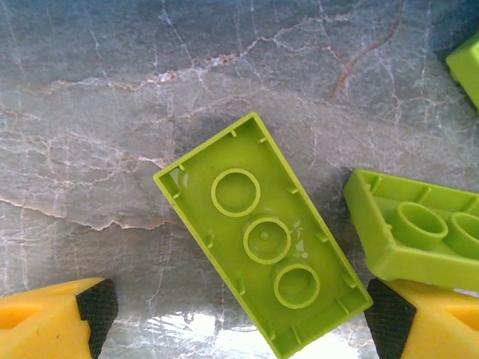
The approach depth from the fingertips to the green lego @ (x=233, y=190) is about 0.6 cm.
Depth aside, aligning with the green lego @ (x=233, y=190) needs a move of 0.2 cm to the left and 3.2 cm up.
